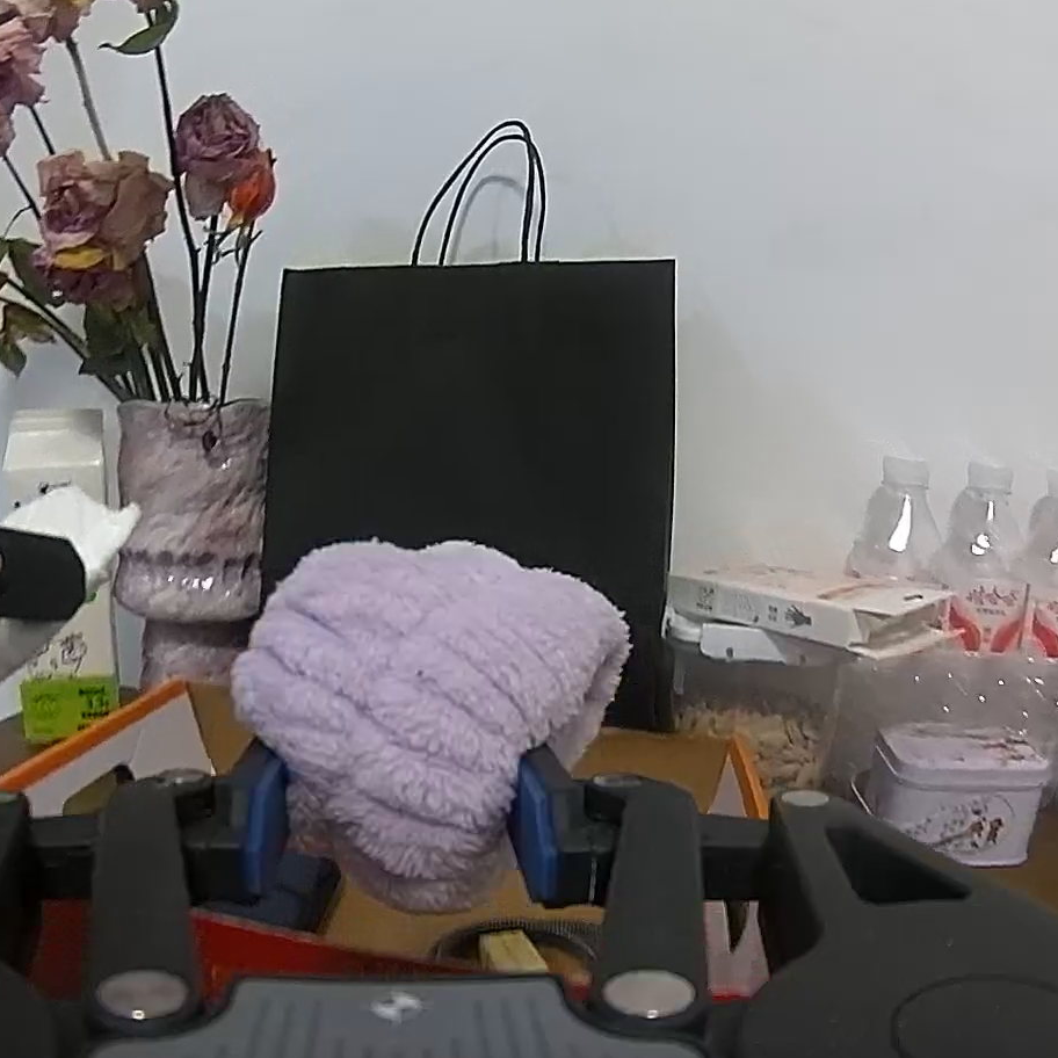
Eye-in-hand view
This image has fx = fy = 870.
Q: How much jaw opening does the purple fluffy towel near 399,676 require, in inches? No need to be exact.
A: I'd estimate 2 inches.
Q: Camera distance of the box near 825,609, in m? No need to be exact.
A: About 0.42 metres from the camera.
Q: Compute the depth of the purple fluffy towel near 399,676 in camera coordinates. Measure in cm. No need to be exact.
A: 13 centimetres or so.
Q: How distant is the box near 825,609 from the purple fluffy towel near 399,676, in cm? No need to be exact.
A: Close to 37 centimetres.
